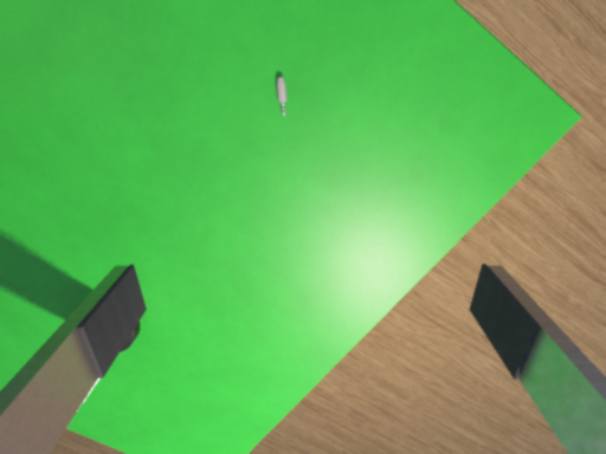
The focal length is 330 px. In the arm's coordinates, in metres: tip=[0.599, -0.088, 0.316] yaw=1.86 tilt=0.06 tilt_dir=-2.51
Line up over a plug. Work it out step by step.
Plug: pixel (282, 93)
Where the gripper would land: (311, 140)
Error right in the picture ≈ -0.030 m
Error up in the picture ≈ 0.049 m
Picture right, in the arm's axes = (cos(yaw), sin(yaw)) = (cos(1.86), sin(1.86)) = (-0.285, 0.958)
Picture up, in the arm's axes = (-sin(yaw), cos(yaw)) = (-0.958, -0.285)
Move = error right × picture right + error up × picture up = -0.030 × (-0.285, 0.958) + 0.049 × (-0.958, -0.285) = (-0.038, -0.043) m
Target = tip + move = (0.599, -0.088) + (-0.038, -0.043) = (0.561, -0.131) m
Length of the move = √((-0.038)² + (-0.043)²) = 0.057 m
Lined up before moving (within 0.02 m)? 0.057 ≥ 0.02, so no
